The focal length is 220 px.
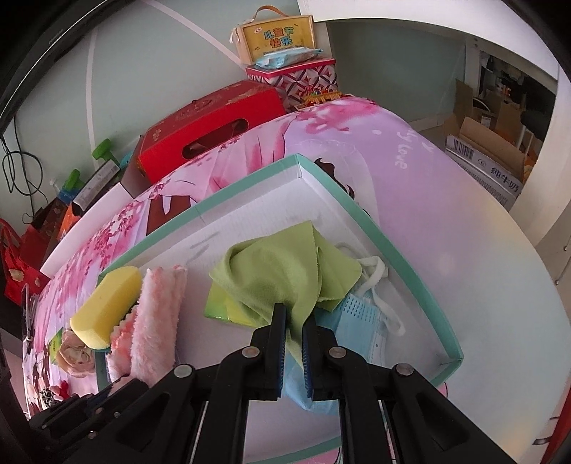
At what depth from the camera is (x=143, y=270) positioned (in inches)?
8.77

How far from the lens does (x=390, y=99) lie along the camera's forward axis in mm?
765

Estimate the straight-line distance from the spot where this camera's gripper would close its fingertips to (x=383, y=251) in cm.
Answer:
7.8

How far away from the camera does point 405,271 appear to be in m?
0.130

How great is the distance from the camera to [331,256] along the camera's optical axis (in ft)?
0.421

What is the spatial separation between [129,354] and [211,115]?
1.442 feet

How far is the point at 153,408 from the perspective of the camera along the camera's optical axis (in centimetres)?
4.8

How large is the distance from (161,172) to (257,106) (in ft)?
0.812

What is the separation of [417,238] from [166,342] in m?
0.214

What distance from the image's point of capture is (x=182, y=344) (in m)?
0.165

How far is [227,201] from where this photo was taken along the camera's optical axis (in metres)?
0.222

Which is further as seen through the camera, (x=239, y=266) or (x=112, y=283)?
(x=112, y=283)

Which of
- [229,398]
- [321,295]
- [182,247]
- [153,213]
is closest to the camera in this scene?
[229,398]

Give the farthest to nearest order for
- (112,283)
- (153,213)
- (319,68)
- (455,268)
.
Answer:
(319,68) > (153,213) > (112,283) > (455,268)

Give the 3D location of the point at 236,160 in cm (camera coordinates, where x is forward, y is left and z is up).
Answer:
(28.8, 7.6, 13.0)

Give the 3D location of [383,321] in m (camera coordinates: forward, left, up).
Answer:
(0.125, -0.059, -0.044)

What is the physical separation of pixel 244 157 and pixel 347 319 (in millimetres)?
261

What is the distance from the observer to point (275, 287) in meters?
0.122

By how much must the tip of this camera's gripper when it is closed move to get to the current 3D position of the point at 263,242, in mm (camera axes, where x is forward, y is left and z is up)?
(7, 17, 43)

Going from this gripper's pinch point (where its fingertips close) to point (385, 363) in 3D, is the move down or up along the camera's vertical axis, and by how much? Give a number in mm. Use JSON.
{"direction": "down", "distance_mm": 35}

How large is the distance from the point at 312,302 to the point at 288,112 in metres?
0.507

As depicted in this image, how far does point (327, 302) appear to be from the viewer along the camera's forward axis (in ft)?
0.396

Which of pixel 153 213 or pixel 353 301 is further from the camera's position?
pixel 153 213

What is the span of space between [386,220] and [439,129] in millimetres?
1366

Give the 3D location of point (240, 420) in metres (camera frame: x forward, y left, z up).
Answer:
(0.049, 0.014, -0.049)

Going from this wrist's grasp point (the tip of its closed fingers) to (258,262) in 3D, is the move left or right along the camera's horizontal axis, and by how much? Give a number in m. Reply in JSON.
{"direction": "left", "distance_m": 0.019}

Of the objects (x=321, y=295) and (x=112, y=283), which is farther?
(x=112, y=283)
